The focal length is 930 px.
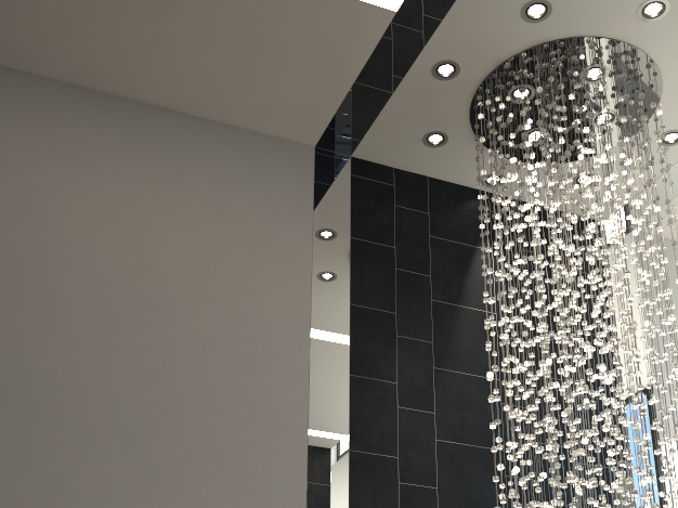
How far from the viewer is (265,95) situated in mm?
6868

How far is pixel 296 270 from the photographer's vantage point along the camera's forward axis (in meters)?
6.72

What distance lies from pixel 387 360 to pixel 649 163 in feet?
6.94

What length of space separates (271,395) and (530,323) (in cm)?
180

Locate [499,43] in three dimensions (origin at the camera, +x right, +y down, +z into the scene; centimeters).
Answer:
(104, -133, 646)

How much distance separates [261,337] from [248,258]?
0.61 meters

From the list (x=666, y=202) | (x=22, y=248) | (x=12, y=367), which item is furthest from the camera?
(x=666, y=202)

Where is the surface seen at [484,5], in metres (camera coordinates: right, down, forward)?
(0.89, -1.50, 6.20)

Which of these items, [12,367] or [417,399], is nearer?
[12,367]

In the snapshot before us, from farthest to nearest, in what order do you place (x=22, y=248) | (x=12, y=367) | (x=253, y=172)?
(x=253, y=172), (x=22, y=248), (x=12, y=367)

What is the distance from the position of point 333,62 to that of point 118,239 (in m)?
1.87

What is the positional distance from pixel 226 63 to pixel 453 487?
3276 mm

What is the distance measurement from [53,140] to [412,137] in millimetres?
2593

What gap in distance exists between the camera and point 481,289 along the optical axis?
24.0 ft

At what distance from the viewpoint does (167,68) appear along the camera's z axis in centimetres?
664

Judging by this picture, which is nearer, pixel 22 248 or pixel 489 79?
pixel 22 248

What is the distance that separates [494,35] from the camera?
6401 mm

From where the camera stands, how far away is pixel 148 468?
219 inches

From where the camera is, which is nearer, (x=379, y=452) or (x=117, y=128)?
(x=379, y=452)

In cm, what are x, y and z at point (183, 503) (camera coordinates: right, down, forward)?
(-95, 152, 554)

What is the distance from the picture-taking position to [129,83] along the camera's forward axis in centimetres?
676

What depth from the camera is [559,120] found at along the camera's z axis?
22.0 ft

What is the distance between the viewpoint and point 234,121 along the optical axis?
23.3 feet
